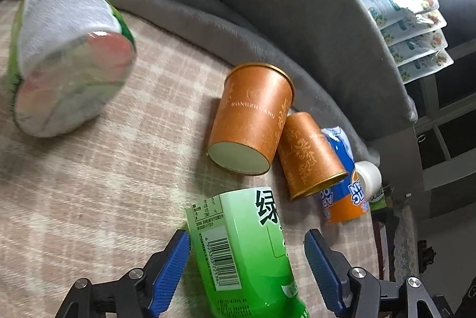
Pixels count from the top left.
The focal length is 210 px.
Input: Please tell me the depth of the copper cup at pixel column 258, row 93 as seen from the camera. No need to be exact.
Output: around 153 millimeters
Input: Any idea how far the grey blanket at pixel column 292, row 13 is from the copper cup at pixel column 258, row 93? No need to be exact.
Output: around 162 millimeters
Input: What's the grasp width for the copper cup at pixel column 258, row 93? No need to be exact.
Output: around 55 millimeters
